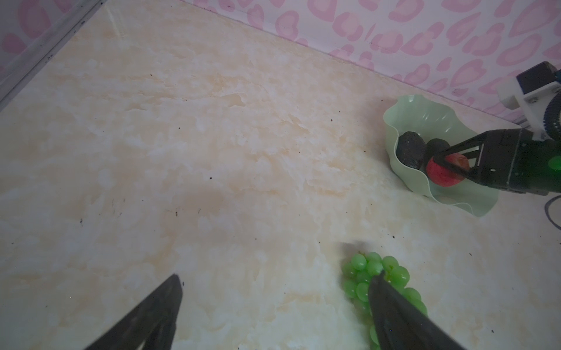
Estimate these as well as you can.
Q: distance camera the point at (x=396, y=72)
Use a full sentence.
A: The z-distance from the camera to the point at (x=396, y=72) is 542 millimeters.
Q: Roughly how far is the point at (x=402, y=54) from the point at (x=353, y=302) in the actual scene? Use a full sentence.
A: A straight line from the point at (x=402, y=54) to the point at (x=353, y=302) would be 556 millimeters long.
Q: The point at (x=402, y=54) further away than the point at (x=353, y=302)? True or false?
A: True
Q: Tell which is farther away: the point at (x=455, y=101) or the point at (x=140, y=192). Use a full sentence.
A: Checking the point at (x=455, y=101) against the point at (x=140, y=192), the farther from the camera turns out to be the point at (x=455, y=101).
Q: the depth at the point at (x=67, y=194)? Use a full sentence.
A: The point at (x=67, y=194) has a depth from the camera of 222 millimeters.
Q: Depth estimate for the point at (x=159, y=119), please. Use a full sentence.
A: Along the camera's viewing axis, the point at (x=159, y=119) is 291 millimeters out.
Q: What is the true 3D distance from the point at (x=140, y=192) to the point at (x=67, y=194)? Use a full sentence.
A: A string stretched from the point at (x=140, y=192) to the point at (x=67, y=194) would measure 72 millimeters.
